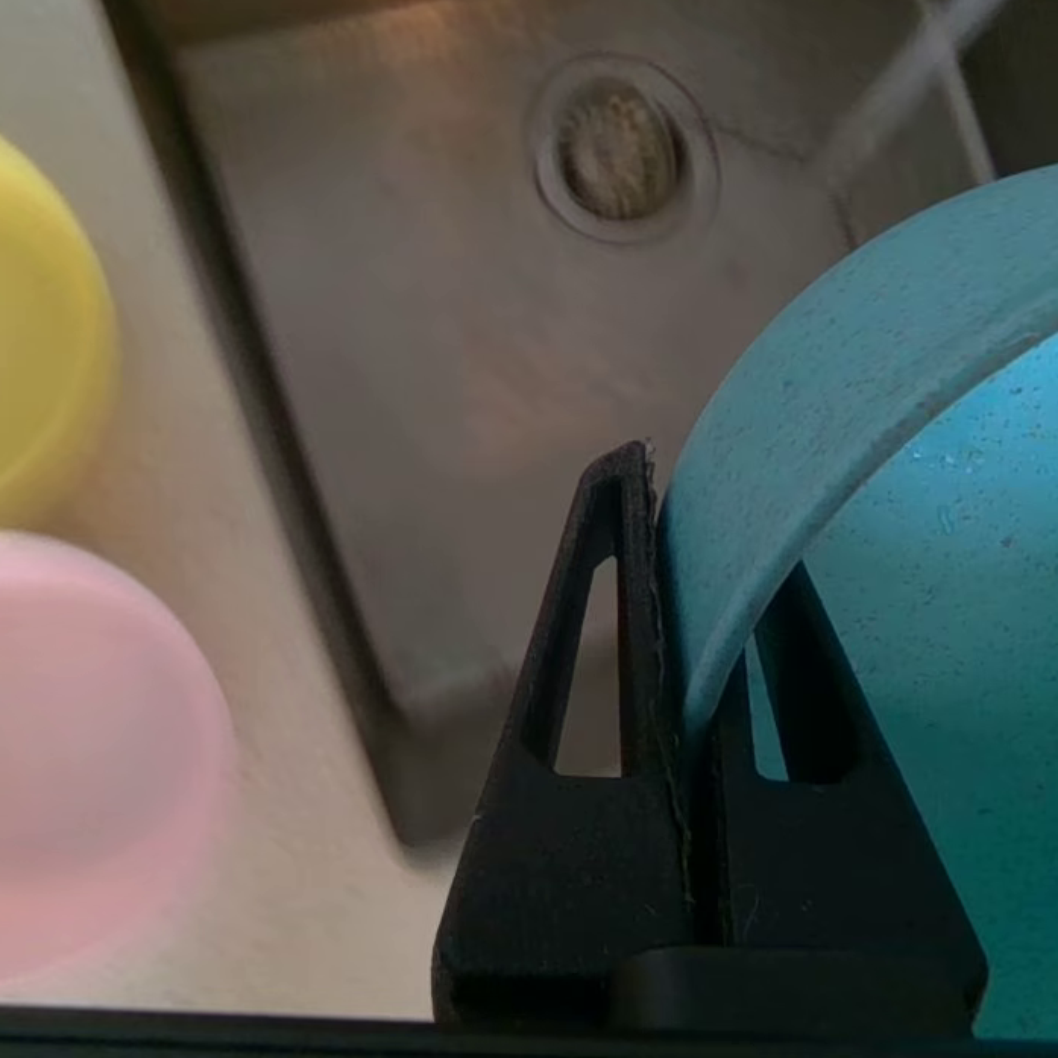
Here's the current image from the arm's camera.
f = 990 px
width of the drain at <624, 152> - 4.7 inches
estimated depth of the drain at <624, 152> - 24.4 inches
